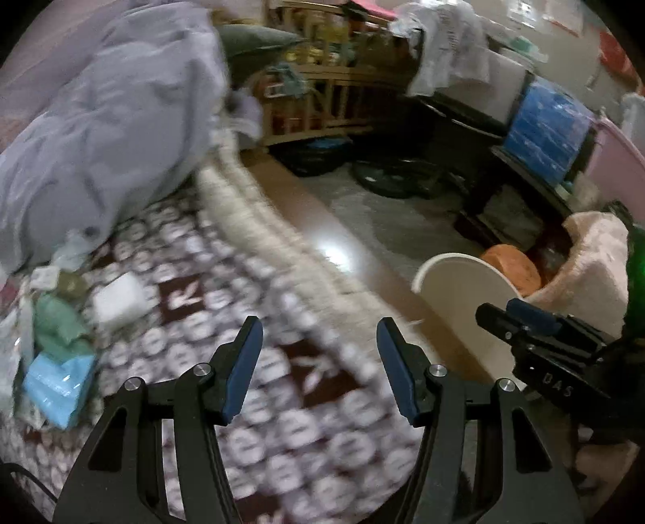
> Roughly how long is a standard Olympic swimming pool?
50 metres
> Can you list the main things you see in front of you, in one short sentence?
I see a patterned bed cover, rumpled pale bedding, a small blue packet, a green wad, a white block-like item, a white bin and a pink container.
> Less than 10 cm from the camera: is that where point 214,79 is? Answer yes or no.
No.
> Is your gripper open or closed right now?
It's open
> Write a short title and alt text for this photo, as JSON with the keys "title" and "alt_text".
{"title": "Cluttered bedroom from a gripper's view", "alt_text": "Black gripper jaws with blue pads reach over a patterned bed with rumpled bedding and small items, beside a cluttered floor."}
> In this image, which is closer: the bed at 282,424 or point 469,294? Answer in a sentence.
Between the bed at 282,424 and point 469,294, the one closer to the camera is the bed at 282,424.
